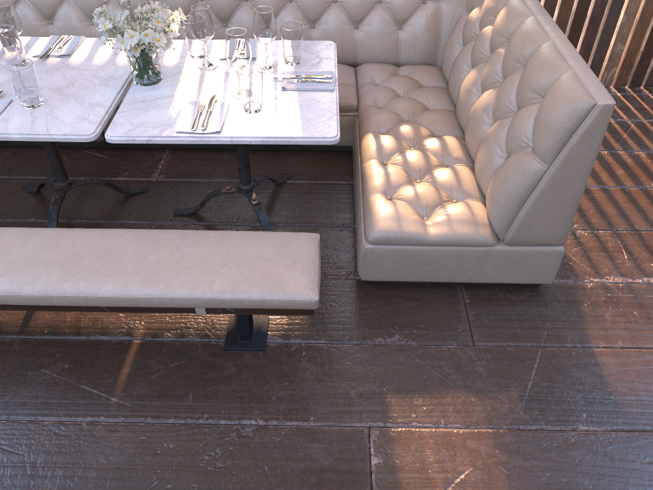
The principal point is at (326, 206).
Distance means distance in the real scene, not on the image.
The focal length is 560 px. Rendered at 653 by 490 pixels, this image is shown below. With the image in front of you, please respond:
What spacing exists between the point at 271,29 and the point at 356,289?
3.49ft

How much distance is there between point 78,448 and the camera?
175cm

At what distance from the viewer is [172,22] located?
202 cm

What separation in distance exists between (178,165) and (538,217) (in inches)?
70.1

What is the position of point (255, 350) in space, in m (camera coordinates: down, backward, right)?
(0.52, -2.03, -0.26)

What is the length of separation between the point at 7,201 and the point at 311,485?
6.45 feet

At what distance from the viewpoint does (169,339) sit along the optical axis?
2.07 meters

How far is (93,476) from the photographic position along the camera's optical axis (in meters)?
1.68

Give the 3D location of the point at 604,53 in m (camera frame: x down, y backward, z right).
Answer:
(-0.94, -3.46, 1.71)

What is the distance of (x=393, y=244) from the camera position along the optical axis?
2.10 m

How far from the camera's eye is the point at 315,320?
2145 mm

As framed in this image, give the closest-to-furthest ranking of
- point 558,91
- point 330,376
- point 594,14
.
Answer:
point 558,91
point 330,376
point 594,14

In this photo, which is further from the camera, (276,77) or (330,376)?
(276,77)

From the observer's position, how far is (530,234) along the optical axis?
206cm

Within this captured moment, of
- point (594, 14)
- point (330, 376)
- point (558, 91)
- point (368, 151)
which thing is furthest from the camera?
point (594, 14)

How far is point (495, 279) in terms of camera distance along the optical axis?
2.21 metres

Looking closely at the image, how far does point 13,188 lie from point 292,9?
1681 millimetres

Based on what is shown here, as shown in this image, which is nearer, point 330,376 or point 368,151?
point 330,376

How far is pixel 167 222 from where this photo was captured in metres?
2.57

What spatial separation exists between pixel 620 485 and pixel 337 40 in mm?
2377

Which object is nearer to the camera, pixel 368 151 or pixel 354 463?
pixel 354 463

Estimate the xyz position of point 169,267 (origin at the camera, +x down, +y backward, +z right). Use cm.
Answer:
(19, -180, -50)

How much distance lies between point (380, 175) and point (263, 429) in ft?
3.54
